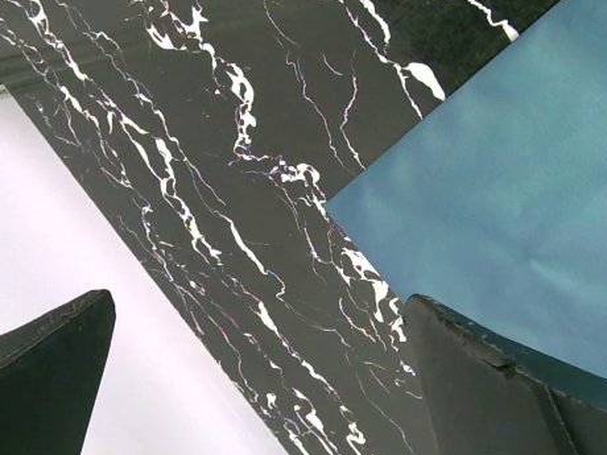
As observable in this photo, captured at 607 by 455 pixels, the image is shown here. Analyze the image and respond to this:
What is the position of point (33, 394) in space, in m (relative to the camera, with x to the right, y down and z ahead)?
(-0.052, 0.032, 0.094)

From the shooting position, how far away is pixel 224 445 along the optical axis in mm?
544

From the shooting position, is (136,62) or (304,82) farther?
(136,62)

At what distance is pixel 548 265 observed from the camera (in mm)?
275

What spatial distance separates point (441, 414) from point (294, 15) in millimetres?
241

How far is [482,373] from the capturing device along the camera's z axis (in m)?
0.100

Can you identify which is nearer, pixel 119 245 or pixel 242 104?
pixel 242 104

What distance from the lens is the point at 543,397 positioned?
3.13 inches

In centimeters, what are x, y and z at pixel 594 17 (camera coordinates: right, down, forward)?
(11.6, -8.4, 21.5)

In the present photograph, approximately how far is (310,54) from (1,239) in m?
0.384

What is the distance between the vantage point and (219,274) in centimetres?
44.3

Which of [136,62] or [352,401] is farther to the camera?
[352,401]

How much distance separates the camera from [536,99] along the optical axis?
0.797 feet

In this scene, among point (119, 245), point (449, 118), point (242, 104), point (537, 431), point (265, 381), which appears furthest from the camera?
point (119, 245)

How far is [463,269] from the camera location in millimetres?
305

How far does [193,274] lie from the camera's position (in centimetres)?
46.7

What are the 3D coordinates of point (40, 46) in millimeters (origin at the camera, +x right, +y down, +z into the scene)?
(-235, -162, 443)

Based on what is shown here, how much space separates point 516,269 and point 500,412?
21.0cm

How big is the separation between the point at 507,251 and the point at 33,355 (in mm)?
250

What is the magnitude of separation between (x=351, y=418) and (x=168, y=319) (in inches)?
9.14

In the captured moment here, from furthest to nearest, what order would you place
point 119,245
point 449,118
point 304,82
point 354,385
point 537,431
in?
point 119,245 → point 354,385 → point 304,82 → point 449,118 → point 537,431

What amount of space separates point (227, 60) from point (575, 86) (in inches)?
7.98

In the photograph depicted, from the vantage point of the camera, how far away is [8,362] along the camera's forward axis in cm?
8.5
